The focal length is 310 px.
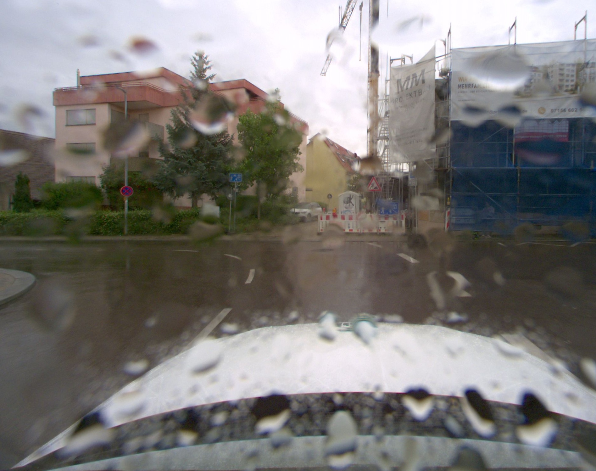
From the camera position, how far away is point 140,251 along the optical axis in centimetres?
1903

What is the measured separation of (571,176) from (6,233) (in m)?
31.7

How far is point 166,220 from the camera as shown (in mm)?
18365

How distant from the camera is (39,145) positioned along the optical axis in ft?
123

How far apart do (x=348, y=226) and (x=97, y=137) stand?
23640mm

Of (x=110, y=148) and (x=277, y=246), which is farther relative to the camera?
(x=110, y=148)

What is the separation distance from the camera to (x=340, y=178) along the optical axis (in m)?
40.0

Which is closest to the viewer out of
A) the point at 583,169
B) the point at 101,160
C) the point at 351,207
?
the point at 583,169

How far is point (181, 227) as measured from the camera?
17.9 meters

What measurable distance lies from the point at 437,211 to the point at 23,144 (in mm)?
42156

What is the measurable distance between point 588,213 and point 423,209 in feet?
21.4

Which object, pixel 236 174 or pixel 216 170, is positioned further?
pixel 216 170

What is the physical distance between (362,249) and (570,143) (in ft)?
34.0

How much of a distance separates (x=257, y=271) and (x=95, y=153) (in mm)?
26424

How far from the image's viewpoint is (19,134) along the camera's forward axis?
36395 mm

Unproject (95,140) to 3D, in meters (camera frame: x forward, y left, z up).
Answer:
(27.51, 16.37, 7.88)

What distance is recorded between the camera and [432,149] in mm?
12596

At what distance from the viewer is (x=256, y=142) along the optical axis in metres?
18.8

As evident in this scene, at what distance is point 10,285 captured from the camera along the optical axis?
283 inches

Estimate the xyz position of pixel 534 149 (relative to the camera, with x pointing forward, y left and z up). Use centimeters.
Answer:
(1166, -1036, 367)

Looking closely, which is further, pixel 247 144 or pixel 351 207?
pixel 247 144

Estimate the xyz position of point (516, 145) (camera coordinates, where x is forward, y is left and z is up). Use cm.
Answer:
(1131, -923, 368)

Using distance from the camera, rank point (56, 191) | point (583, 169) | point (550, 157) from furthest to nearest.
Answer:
point (56, 191) → point (550, 157) → point (583, 169)
